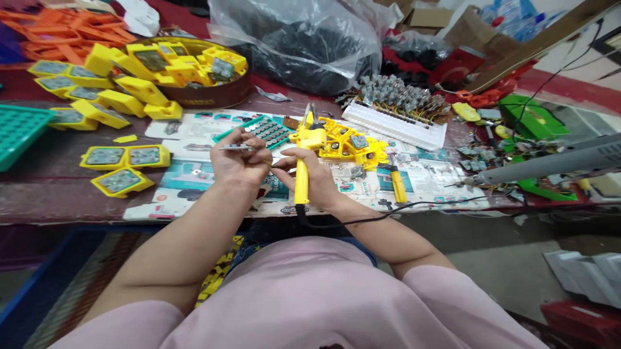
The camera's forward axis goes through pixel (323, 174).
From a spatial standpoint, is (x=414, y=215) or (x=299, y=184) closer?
(x=299, y=184)

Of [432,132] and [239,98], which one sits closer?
[239,98]

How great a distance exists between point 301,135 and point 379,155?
8.67 inches

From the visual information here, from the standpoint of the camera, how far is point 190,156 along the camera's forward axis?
28.4 cm

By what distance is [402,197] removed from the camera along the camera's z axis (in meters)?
0.316

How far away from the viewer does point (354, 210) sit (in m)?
0.231

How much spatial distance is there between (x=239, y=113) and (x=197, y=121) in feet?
0.277

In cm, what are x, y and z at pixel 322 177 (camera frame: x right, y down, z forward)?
(-0.2, 0.6, 20.7)

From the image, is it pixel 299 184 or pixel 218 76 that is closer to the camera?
pixel 299 184

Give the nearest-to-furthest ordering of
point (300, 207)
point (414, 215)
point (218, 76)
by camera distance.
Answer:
point (300, 207) < point (218, 76) < point (414, 215)

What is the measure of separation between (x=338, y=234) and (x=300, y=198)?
0.280 m

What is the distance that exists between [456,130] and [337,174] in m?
0.481

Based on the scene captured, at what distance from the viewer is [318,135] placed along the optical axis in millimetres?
220

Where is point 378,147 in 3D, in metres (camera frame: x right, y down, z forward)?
(0.131, -0.086, 0.371)

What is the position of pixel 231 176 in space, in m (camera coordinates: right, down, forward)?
(-0.118, 0.004, 0.194)

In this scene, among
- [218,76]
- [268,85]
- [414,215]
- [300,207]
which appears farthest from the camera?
[414,215]

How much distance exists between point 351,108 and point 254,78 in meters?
0.281

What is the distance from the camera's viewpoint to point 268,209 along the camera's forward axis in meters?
0.266

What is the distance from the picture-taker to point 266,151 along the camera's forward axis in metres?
0.218

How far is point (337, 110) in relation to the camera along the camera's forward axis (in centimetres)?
41.9

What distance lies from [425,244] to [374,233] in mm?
81

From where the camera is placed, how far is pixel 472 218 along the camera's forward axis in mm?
1144

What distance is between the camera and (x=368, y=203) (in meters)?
0.311
